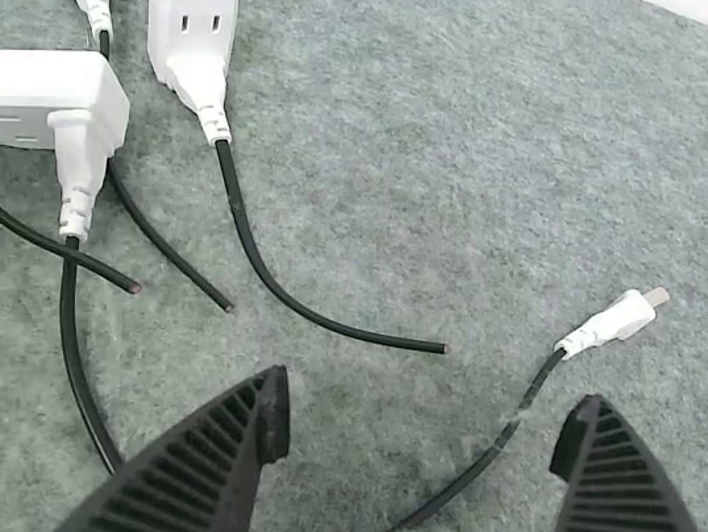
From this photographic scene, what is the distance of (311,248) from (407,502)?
92mm

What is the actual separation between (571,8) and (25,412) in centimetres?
34.2

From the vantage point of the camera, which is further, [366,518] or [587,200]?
[587,200]

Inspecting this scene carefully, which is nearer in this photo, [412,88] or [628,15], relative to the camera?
[412,88]

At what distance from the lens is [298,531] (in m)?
0.166

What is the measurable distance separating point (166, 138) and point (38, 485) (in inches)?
4.98

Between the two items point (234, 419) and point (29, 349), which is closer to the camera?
point (234, 419)

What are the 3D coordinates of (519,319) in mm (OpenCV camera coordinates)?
(62, 20, 226)

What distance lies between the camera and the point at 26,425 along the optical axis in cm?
16.1

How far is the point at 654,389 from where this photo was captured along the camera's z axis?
22.7 cm

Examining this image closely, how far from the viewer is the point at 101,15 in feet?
0.754

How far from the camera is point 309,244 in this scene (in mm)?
217

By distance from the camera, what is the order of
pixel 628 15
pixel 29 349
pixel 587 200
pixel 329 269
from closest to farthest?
pixel 29 349, pixel 329 269, pixel 587 200, pixel 628 15

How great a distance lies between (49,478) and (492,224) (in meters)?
0.181

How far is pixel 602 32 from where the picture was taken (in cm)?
34.5

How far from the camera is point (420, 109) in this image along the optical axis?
27.1cm

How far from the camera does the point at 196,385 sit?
0.179 m

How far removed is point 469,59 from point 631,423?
0.185 metres

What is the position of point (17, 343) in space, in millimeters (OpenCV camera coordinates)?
(-98, 22, 171)

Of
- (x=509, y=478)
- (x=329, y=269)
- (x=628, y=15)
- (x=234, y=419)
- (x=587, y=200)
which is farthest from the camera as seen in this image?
(x=628, y=15)

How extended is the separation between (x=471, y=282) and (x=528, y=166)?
0.245 feet

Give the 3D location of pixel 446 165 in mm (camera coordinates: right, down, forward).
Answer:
(40, -43, 258)

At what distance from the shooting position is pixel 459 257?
0.765ft
